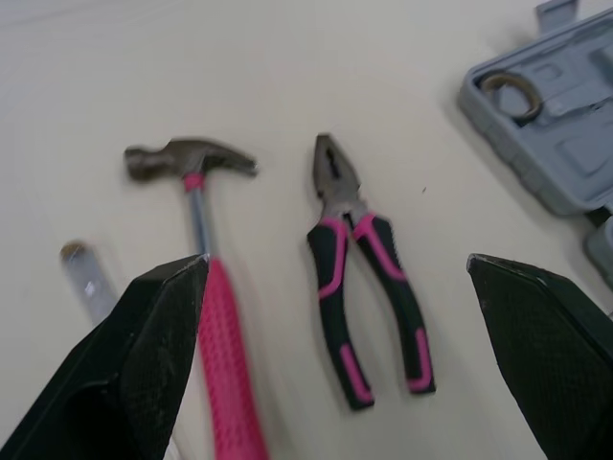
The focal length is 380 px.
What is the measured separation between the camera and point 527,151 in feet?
0.77

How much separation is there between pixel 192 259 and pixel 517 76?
277 millimetres

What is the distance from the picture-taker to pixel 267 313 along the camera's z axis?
19.8 cm

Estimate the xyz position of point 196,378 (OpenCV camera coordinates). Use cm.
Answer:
(-5.5, 7.1, 18.3)

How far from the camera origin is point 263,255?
8.22 inches

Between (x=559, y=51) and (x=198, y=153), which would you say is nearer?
(x=198, y=153)

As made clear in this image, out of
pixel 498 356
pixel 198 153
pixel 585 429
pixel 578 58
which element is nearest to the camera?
pixel 585 429

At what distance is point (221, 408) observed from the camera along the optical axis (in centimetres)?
17.0

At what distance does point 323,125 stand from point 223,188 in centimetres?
7.9

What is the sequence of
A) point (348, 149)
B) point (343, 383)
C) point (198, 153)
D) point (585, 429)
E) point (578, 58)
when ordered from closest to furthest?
1. point (585, 429)
2. point (343, 383)
3. point (198, 153)
4. point (348, 149)
5. point (578, 58)

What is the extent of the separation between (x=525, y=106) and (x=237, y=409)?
264mm

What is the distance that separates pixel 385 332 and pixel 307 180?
98mm

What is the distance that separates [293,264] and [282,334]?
1.51 inches

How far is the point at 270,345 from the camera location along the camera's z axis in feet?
0.63

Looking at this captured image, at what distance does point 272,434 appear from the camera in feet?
0.58

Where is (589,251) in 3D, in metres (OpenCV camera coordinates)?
(0.170, 0.011, 0.226)

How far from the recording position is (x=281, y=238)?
21.3 centimetres

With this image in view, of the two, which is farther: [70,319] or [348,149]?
[348,149]

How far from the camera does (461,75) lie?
0.28m

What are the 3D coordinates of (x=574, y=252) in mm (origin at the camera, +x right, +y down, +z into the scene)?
(161, 12, 226)

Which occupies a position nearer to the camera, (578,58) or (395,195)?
(395,195)

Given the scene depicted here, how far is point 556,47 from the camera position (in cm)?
28.3
